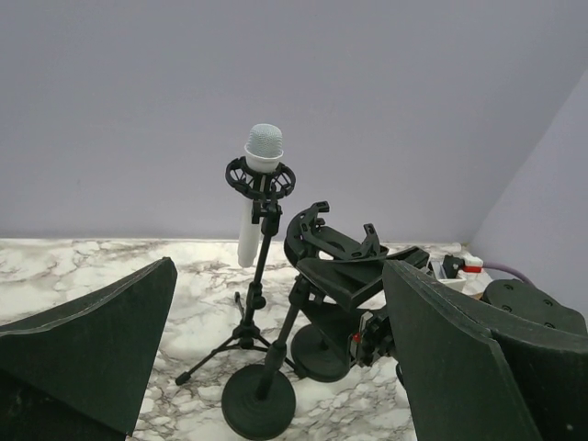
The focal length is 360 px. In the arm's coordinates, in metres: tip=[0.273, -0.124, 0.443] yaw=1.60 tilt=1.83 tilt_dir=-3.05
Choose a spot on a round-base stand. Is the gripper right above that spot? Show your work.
Round-base stand: at (260, 420)
Where the gripper would land: below the picture
Gap right in the picture ≈ 0.057 m
Gap up in the picture ≈ 0.142 m
Picture right, in the arm's axes = (cos(yaw), sin(yaw)) = (cos(1.60), sin(1.60)) = (-0.029, 1.000)
Picture up, in the arm's axes = (-sin(yaw), cos(yaw)) = (-1.000, -0.029)
Move = gap right · picture right + gap up · picture up = 0.057 · (-0.029, 1.000) + 0.142 · (-1.000, -0.029) = (-0.144, 0.053) m
New position = tip + move = (0.273, -0.124) + (-0.144, 0.053) = (0.129, -0.071) m
Length of the move = √((-0.144)² + 0.053²) = 0.153 m
Lined up (within 0.02 m)? 0.153 ≥ 0.02, so no
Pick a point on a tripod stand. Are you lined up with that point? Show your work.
Tripod stand: at (277, 184)
Where the gripper would land: below the picture
Gap right in the picture ≈ 0.015 m
Gap up in the picture ≈ 0.343 m
Picture right, in the arm's axes = (cos(yaw), sin(yaw)) = (cos(1.60), sin(1.60)) = (-0.029, 1.000)
Picture up, in the arm's axes = (-sin(yaw), cos(yaw)) = (-1.000, -0.029)
Move = gap right · picture right + gap up · picture up = 0.015 · (-0.029, 1.000) + 0.343 · (-1.000, -0.029) = (-0.343, 0.005) m
New position = tip + move = (0.273, -0.124) + (-0.343, 0.005) = (-0.070, -0.119) m
Length of the move = √((-0.343)² + 0.005²) = 0.343 m
Lined up (within 0.02 m)? 0.343 ≥ 0.02, so no
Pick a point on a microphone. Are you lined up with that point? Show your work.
Microphone: at (264, 152)
Where the gripper would land: below the picture
Gap right in the picture ≈ -0.012 m
Gap up in the picture ≈ 0.305 m
Picture right, in the arm's axes = (cos(yaw), sin(yaw)) = (cos(1.60), sin(1.60)) = (-0.029, 1.000)
Picture up, in the arm's axes = (-sin(yaw), cos(yaw)) = (-1.000, -0.029)
Move = gap right · picture right + gap up · picture up = -0.012 · (-0.029, 1.000) + 0.305 · (-1.000, -0.029) = (-0.305, -0.021) m
New position = tip + move = (0.273, -0.124) + (-0.305, -0.021) = (-0.032, -0.145) m
Length of the move = √((-0.305)² + (-0.021)²) = 0.306 m
Lined up (within 0.02 m)? 0.306 ≥ 0.02, so no
